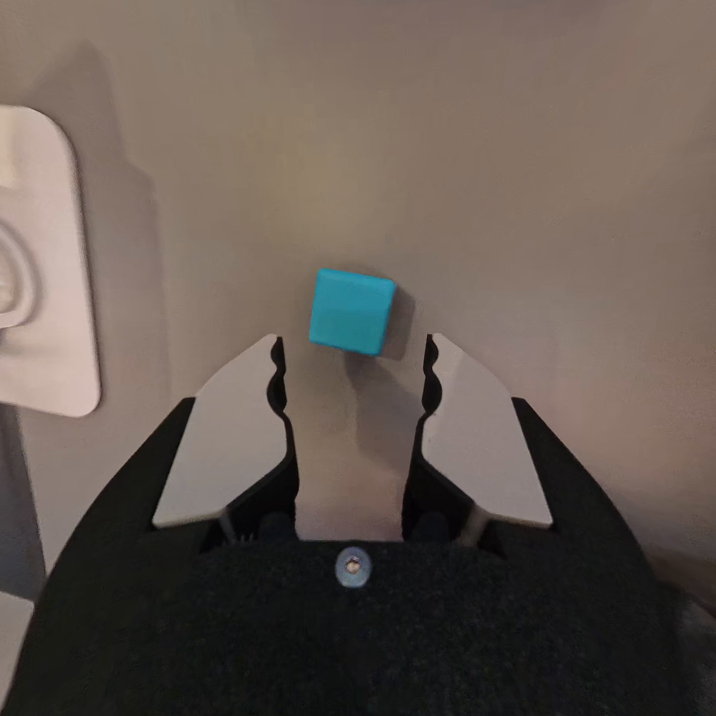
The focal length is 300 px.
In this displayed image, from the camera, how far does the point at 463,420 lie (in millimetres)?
82

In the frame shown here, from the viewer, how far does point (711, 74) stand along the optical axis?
0.144 m

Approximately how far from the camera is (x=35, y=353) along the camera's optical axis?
250 millimetres

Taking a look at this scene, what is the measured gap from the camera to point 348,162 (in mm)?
180

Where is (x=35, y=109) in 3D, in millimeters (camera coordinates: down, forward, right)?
(-169, 203, -218)

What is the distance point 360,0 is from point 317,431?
0.844 feet

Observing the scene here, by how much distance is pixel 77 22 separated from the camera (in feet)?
0.608

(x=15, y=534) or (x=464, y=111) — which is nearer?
(x=464, y=111)

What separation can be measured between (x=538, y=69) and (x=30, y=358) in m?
0.408

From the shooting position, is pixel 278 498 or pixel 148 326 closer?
pixel 278 498

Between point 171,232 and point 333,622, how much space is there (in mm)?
244

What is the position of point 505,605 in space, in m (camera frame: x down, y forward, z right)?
(0.037, 0.045, 0.022)

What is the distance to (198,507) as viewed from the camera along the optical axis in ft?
0.202

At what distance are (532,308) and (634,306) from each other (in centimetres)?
5.4

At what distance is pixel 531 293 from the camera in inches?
7.13

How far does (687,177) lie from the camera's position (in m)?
0.155

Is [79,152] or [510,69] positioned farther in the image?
[79,152]
